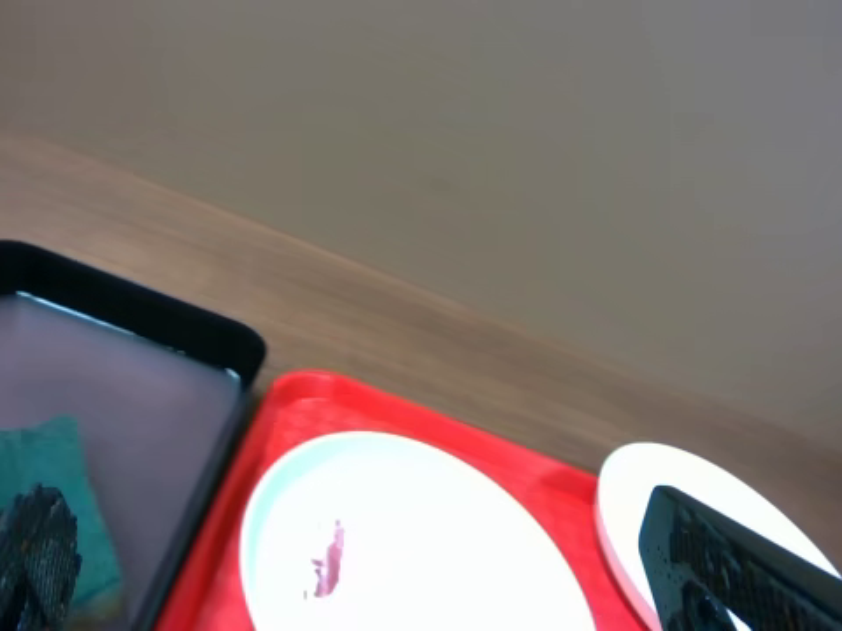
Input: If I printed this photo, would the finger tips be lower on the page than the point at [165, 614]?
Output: no
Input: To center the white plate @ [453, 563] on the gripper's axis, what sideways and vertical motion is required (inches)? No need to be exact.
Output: right 2 in, down 7 in
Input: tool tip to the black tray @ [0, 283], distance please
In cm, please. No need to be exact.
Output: ~34 cm
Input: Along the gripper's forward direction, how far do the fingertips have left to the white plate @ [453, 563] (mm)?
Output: ~149 mm
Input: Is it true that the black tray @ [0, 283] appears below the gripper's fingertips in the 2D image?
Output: no
